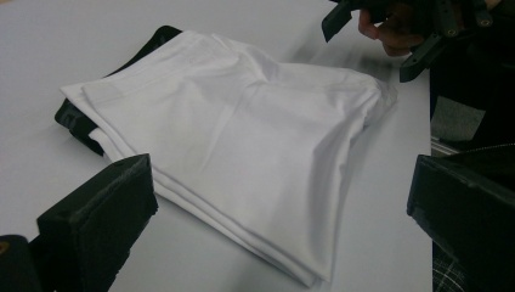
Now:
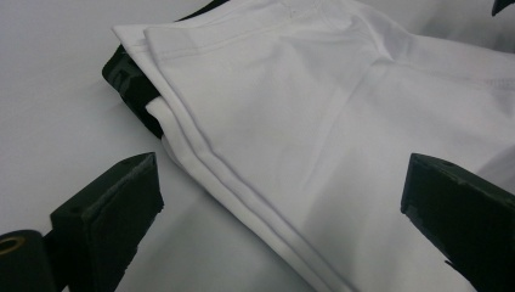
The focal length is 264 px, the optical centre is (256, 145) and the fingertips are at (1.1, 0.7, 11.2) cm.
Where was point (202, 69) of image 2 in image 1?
[127, 106]
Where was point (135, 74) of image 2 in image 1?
[78, 116]
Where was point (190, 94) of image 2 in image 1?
[119, 124]
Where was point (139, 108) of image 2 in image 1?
[84, 137]
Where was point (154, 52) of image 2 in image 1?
[90, 100]
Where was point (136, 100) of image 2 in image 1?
[81, 132]
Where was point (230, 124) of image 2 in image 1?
[150, 139]
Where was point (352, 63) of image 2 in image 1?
[235, 87]
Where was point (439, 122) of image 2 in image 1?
[292, 117]
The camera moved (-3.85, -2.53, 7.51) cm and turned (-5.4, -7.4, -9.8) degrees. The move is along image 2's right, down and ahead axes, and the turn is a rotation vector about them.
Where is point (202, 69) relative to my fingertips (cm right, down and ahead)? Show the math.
Same point in image 1: (127, 106)
Lens distortion: small
Corrected for the turn = (127, 106) rotated by (5.4, 7.4, 9.8) degrees = (175, 65)
Disparity in x = 175 - 202 = -27 px
Pixels from centre = 175 - 256 = -81 px
Depth = (focal length * move right - pixels from centre * move ahead) / disparity = (264 * (-3.85) - (-81) * 7.51) / (-27) = (-1016.4 - (-608.31)) / (-27) = -408.09 / (-27) = 15.1 cm
Right of the camera = (x - centre x) * depth / focal length = (202 - 256) * 15.1 / 264 = -3.1 cm
Down from the camera = (y - centre y) * depth / focal length = (69 - 145) * 15.1 / 264 = -4.3 cm
Offset = (right, down, depth) - fingertips = (-3.1, -4.3, 15.1) - (1.1, 0.7, 11.2) = (-4.2, -5.0, 3.9) cm
Would closing now pinch that exact spot? no
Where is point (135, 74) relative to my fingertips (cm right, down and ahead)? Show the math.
Same point in image 1: (78, 116)
Lens distortion: small
Corrected for the turn = (78, 116) rotated by (5.4, 7.4, 9.8) degrees = (130, 68)
Disparity in y = 68 - 74 = -6 px, too small to triangulate
Depth ~ 12.2 cm
Right of the camera = (x - centre x) * depth / focal length = (135 - 256) * 12.2 / 264 = -5.6 cm
Down from the camera = (y - centre y) * depth / focal length = (74 - 145) * 12.2 / 264 = -3.3 cm
Offset = (right, down, depth) - fingertips = (-5.6, -3.3, 12.2) - (1.1, 0.7, 11.2) = (-6.7, -4.0, 1.0) cm
Would closing now pinch that exact spot? no
